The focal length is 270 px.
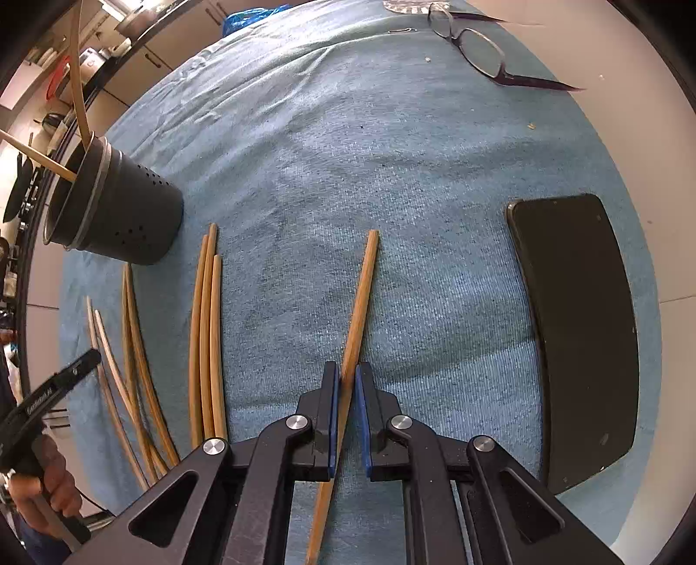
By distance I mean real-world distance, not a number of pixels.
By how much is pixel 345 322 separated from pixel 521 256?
9.5cm

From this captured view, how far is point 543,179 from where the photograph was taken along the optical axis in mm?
112

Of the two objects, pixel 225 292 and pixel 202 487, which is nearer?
pixel 202 487

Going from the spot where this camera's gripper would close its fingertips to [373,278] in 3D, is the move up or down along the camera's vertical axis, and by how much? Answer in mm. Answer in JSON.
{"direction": "up", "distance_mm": 47}

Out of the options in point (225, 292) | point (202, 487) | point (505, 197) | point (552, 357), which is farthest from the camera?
point (225, 292)

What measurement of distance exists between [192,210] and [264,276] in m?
0.093

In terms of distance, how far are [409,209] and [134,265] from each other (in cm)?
23.1

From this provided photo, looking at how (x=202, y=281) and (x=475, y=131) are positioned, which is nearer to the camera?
(x=475, y=131)

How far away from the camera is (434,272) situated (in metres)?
0.125

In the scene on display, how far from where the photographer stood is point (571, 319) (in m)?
0.096

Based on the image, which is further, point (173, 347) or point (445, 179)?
point (173, 347)

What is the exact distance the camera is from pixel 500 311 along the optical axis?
11.4 centimetres

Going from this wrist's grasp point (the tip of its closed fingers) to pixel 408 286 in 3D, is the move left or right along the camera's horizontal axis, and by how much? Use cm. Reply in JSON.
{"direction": "right", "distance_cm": 3.1}

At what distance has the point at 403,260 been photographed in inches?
5.09

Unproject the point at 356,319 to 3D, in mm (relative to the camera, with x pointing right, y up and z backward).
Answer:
(6, -9, -128)

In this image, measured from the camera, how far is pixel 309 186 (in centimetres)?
14.8

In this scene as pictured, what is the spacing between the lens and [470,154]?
125 mm

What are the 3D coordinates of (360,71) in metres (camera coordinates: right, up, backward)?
(0.013, 0.179, -0.151)

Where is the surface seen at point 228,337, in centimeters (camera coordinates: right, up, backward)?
(-6.9, -2.2, -15.0)

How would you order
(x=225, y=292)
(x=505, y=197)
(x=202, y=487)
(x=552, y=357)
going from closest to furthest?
(x=202, y=487) < (x=552, y=357) < (x=505, y=197) < (x=225, y=292)

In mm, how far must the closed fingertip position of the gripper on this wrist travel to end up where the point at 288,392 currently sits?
34

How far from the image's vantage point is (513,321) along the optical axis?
0.112 metres

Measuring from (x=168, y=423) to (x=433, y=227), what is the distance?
224 millimetres

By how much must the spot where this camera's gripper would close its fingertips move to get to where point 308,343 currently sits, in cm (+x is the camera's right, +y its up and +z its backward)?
(-1.9, 1.5, -0.7)

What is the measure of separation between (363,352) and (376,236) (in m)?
0.059

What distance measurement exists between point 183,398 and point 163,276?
0.093 m

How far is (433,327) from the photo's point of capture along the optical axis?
0.121 metres
